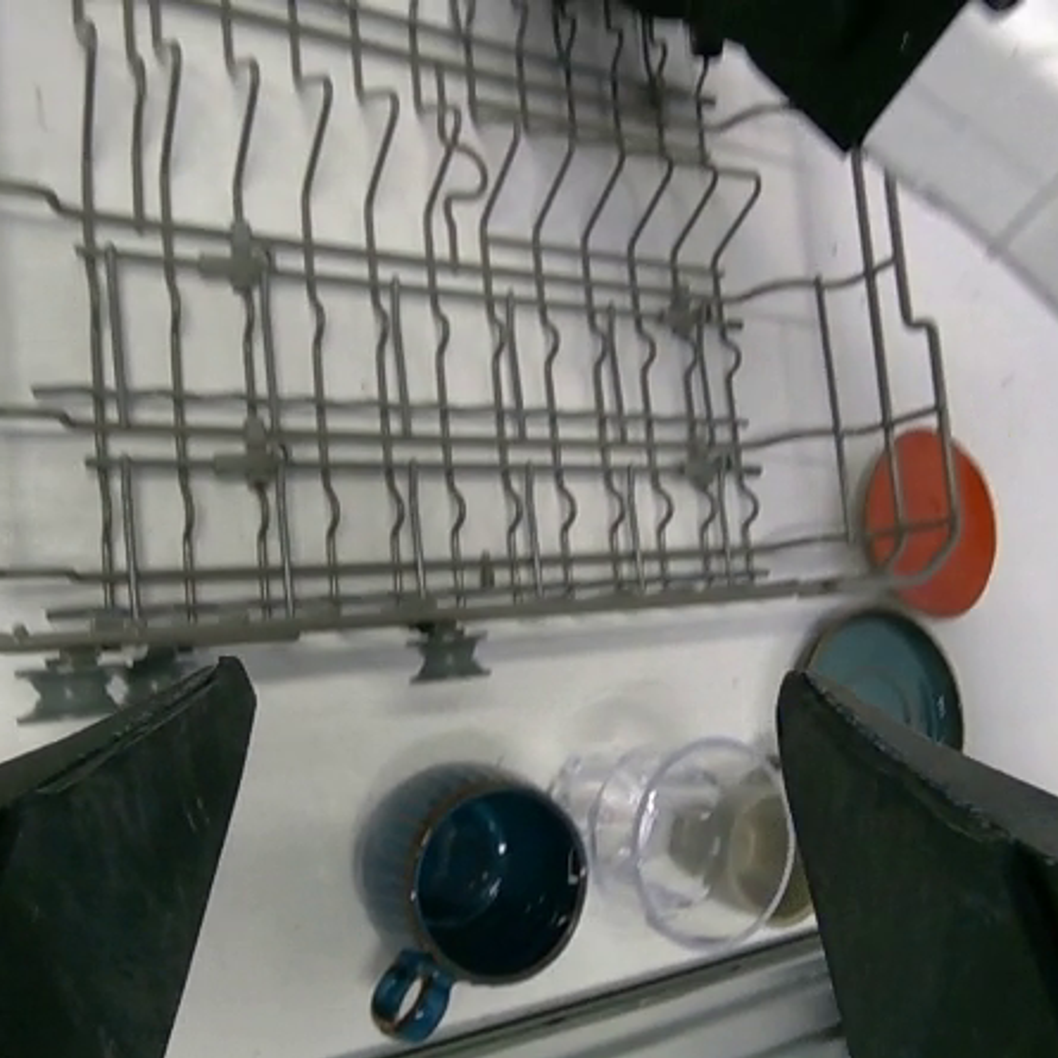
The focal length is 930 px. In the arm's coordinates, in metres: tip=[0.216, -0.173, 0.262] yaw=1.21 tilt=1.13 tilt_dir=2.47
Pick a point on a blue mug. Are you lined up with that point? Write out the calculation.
Blue mug: pixel (483, 883)
Spot straight below the gripper: (193, 704)
Error right in the picture: about 0.127 m
Error up in the picture: about -0.076 m
Picture right, in the arm's axes = (cos(yaw), sin(yaw)) = (cos(1.21), sin(1.21)) = (0.353, 0.936)
Picture up, in the arm's axes = (-sin(yaw), cos(yaw)) = (-0.936, 0.353)
Move = error right * picture right + error up * picture up = 0.127 * (0.353, 0.936) + (-0.076) * (-0.936, 0.353) = (0.116, 0.092) m
Target = tip + move = (0.216, -0.173) + (0.116, 0.092) = (0.332, -0.081) m
Length of the move = sqrt(0.116^2 + 0.092^2) = 0.148 m
Lined up (within 0.02 m)? 0.148 >= 0.02, so no
